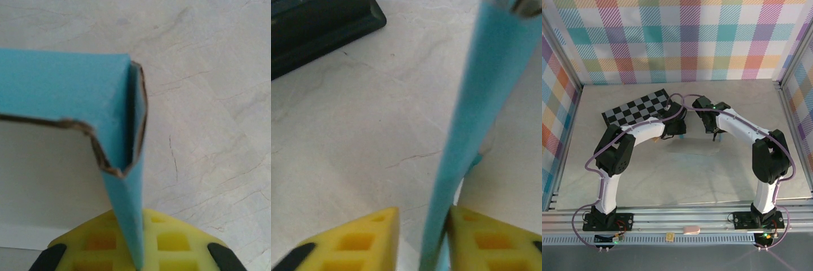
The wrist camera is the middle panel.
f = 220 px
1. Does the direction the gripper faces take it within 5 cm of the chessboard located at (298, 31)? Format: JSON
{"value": false}
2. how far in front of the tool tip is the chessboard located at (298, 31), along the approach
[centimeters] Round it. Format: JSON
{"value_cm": 3}
